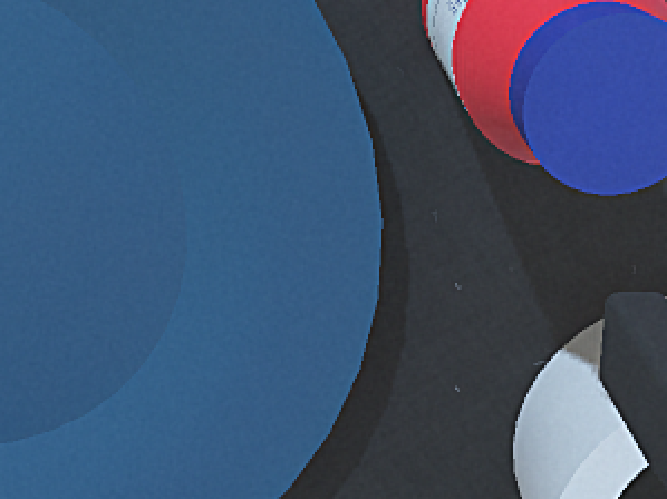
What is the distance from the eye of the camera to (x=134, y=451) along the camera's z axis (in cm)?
30.0

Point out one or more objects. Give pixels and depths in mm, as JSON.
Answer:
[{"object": "bottle", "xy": [565, 59], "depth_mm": 154}]

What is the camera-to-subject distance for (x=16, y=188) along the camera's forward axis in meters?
0.273

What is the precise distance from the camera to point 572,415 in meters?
0.273

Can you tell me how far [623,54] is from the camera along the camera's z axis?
6.06 inches

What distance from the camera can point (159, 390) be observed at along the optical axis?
0.295 m

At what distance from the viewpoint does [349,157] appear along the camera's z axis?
255 mm
